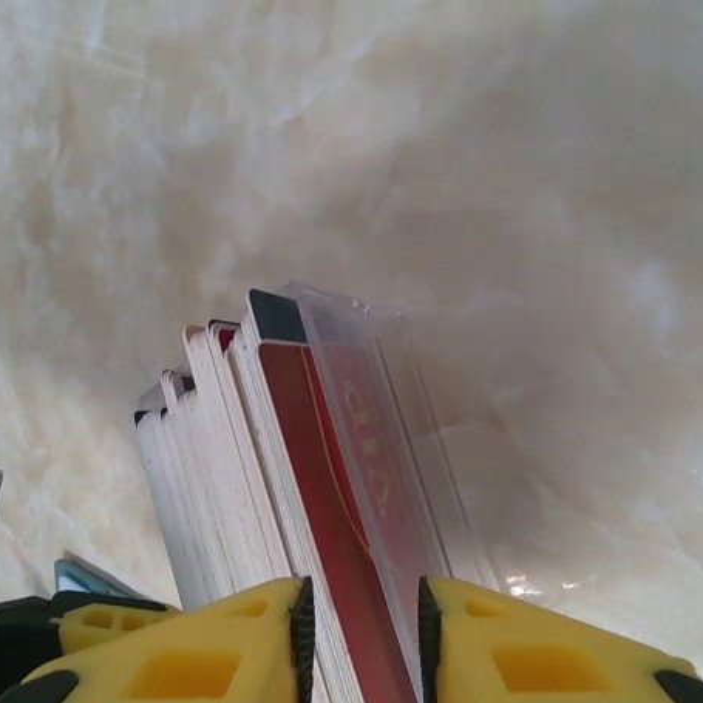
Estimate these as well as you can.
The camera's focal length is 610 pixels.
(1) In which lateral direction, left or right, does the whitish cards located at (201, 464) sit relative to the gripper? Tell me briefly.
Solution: From what I can see, left.
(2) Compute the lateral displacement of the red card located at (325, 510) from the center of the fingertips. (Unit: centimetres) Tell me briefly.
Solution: Estimate: 0.8 cm to the left.
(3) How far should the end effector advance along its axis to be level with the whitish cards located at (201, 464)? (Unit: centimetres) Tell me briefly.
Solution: 5.3 cm or so.
